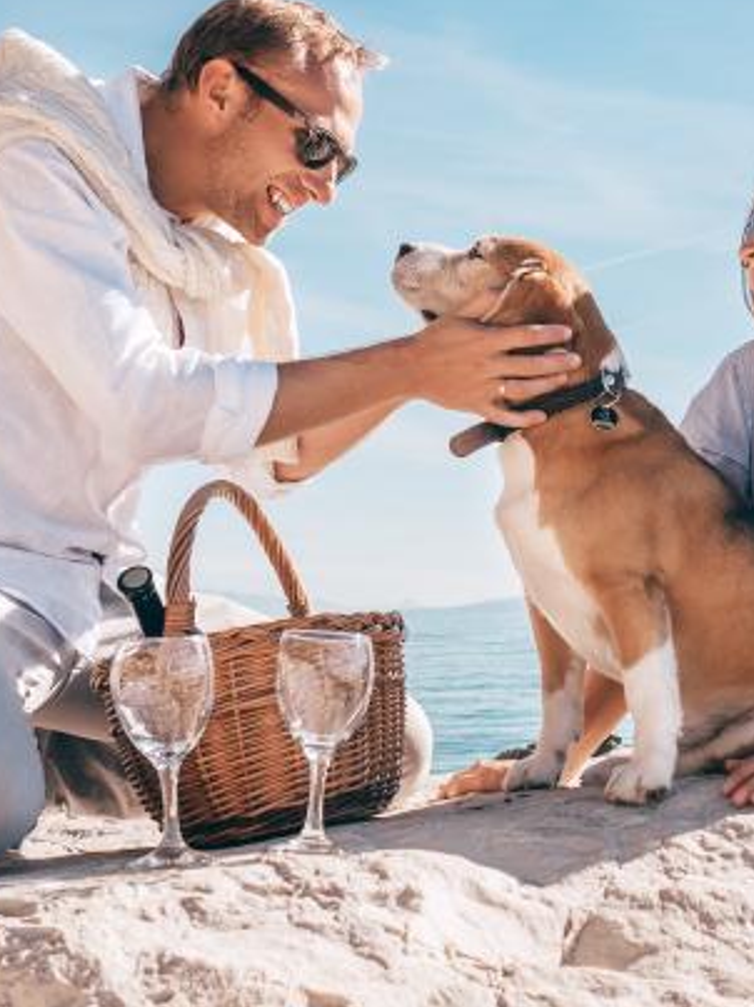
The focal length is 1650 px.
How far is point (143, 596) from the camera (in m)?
3.822
